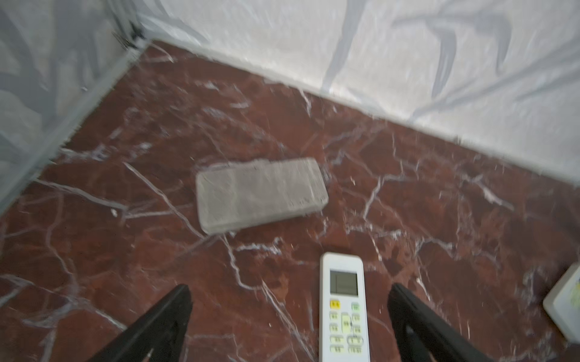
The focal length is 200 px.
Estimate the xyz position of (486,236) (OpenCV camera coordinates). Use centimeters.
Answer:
(33.4, 8.9, 34.3)

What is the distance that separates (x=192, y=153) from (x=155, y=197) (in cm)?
7.3

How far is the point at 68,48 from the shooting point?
1.025 ft

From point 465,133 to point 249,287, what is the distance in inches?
21.11

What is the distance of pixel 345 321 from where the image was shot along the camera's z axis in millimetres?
233

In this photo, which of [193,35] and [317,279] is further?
[193,35]

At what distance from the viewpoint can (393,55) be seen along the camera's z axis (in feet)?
1.172

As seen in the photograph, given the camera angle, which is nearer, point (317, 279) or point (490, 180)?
point (317, 279)

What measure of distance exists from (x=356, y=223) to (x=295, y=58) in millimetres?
309

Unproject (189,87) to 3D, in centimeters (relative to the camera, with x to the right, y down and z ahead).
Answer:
(-16.6, -14.6, 33.9)

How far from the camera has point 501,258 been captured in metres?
0.331

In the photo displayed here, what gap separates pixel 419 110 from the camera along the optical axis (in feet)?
1.420

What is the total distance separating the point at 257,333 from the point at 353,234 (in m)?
0.169

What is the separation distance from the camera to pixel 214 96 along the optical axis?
343mm

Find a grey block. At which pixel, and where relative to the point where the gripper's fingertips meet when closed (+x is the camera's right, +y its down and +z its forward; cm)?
(260, 194), offset (-3.4, -3.5, 15.7)

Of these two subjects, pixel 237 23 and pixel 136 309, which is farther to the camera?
pixel 237 23

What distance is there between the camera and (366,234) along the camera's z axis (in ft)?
0.980

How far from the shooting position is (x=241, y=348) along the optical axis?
8.42 inches
